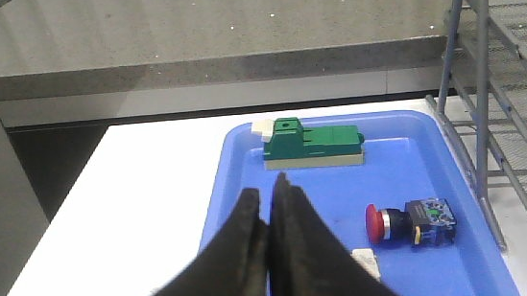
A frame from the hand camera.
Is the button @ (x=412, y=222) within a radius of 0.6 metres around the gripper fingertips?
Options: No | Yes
Yes
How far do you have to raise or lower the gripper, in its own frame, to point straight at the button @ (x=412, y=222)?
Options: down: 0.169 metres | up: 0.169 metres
down: 0.169 metres
